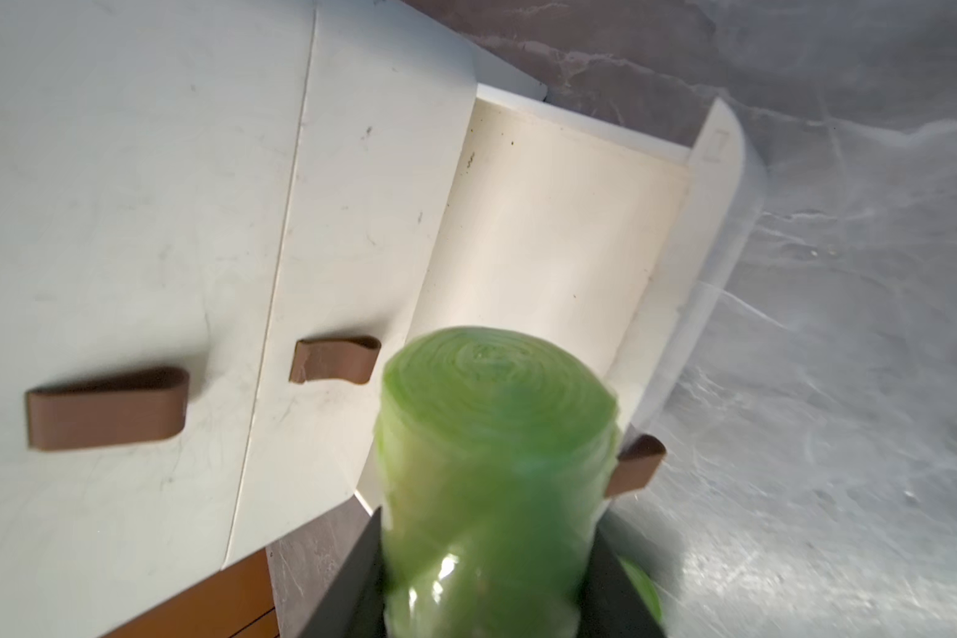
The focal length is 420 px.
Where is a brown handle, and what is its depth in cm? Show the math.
Position in the image: (131, 408)
Endpoints: (105, 378), (113, 444)
Apparent span = sqrt((113 - 105)**2 + (444 - 378)**2) = 66 px
Physical span ~ 2.0 cm
Distance = focal length * physical span / apparent span = 420 * 2.0 / 66 = 12.7 cm
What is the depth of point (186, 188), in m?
0.118
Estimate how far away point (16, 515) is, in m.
0.125
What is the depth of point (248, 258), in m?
0.140
